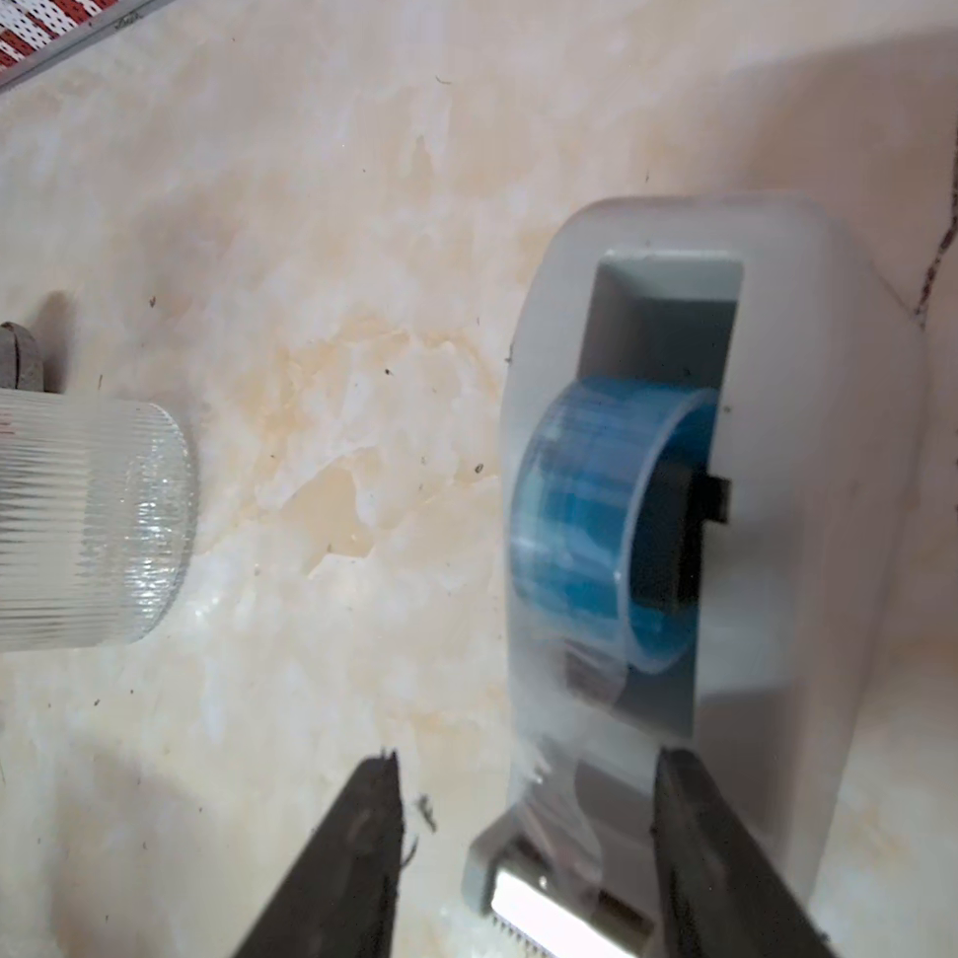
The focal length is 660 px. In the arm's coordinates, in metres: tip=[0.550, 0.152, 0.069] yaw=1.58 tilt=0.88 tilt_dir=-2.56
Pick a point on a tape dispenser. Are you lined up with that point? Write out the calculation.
Tape dispenser: pixel (794, 469)
Spot straight below the gripper: (592, 782)
Gap right in the image: about 0.040 m
Gap up in the image: about 0.044 m
Image right, in the arm's axes = (cos(yaw), sin(yaw)) = (cos(1.58), sin(1.58)) = (-0.009, 1.000)
Image up, in the arm's axes = (-sin(yaw), cos(yaw)) = (-1.000, -0.009)
Move = gap right * image right + gap up * image up = 0.040 * (-0.009, 1.000) + 0.044 * (-1.000, -0.009) = (-0.044, 0.040) m
Goal = tip + move = (0.550, 0.152) + (-0.044, 0.040) = (0.506, 0.192) m
Length of the move = sqrt((-0.044)^2 + 0.040^2) = 0.059 m
Lined up (within 0.02 m)? 0.059 >= 0.02, so no
